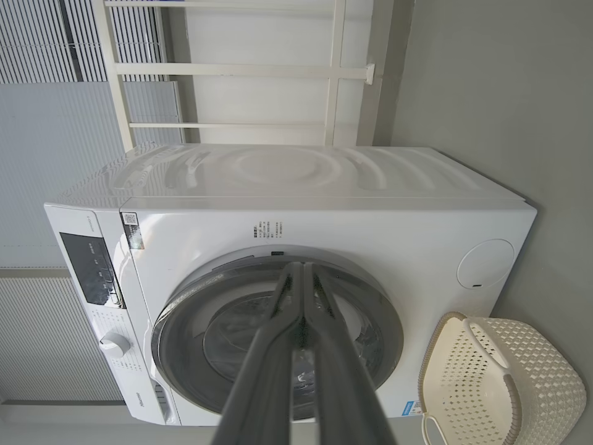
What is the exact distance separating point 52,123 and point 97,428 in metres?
1.90

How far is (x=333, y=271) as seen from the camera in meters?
0.45

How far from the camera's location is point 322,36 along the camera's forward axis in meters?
1.07

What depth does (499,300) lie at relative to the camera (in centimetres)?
60.9

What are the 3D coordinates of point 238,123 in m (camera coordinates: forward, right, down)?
(1.136, -0.220, -0.372)

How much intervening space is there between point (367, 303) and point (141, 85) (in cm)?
107.8

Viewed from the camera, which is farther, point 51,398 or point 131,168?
point 51,398

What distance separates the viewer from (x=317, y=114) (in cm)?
115.4

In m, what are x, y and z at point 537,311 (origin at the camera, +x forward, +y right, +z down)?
(0.518, 0.419, 0.154)

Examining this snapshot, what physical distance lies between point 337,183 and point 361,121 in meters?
0.71

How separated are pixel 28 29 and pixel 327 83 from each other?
3.430 ft

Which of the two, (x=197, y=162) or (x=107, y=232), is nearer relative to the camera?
(x=107, y=232)

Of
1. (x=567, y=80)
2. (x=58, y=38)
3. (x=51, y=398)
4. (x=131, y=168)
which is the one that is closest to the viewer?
(x=567, y=80)

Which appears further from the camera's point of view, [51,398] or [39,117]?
[51,398]

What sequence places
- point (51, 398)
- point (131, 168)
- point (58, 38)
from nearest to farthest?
point (131, 168) → point (58, 38) → point (51, 398)

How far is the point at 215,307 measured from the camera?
20.62 inches

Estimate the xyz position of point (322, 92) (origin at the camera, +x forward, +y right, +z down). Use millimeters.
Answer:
(1119, 95, -483)

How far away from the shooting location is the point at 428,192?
52.5 centimetres

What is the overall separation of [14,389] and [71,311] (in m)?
0.88

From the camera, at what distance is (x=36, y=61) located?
101.0cm

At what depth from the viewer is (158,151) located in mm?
686

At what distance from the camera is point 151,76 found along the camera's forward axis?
1050 mm

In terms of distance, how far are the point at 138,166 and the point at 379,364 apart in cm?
61.2
